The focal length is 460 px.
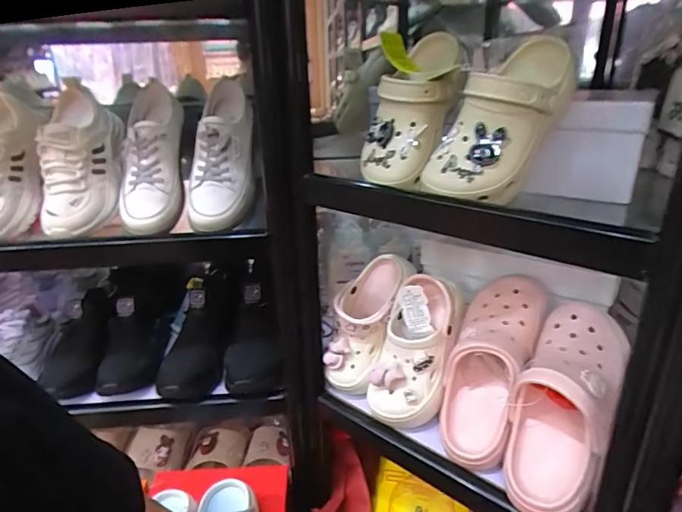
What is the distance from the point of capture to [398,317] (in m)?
0.70

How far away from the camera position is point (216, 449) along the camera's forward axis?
2.997 feet

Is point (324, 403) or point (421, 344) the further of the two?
point (324, 403)

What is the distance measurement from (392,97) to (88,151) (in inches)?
17.02

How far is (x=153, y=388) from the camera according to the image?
746mm

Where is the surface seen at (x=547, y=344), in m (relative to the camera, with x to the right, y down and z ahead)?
(0.266, 0.114, 0.594)

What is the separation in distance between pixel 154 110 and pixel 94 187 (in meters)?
0.14

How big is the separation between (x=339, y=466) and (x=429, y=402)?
30.3cm

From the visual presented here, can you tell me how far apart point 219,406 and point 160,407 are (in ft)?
0.31

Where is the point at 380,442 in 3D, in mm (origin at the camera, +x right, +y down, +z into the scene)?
(57, 269, 665)

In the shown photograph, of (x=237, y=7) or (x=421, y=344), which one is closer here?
(x=237, y=7)

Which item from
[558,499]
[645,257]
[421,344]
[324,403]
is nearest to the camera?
[645,257]

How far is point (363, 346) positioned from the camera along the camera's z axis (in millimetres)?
714

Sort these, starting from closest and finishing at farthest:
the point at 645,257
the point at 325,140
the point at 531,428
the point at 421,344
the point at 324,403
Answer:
the point at 645,257 → the point at 531,428 → the point at 421,344 → the point at 324,403 → the point at 325,140

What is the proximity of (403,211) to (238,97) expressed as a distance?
0.37m

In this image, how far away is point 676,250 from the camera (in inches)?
13.92

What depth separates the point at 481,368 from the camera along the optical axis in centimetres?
60.6

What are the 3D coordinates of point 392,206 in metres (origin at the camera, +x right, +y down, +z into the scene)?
(0.058, -0.057, 0.523)

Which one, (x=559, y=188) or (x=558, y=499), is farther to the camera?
(x=559, y=188)

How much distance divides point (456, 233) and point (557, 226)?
0.321ft

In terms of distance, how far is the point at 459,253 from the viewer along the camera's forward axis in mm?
752

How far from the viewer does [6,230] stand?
0.65 metres

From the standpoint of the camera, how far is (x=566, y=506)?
0.51 meters
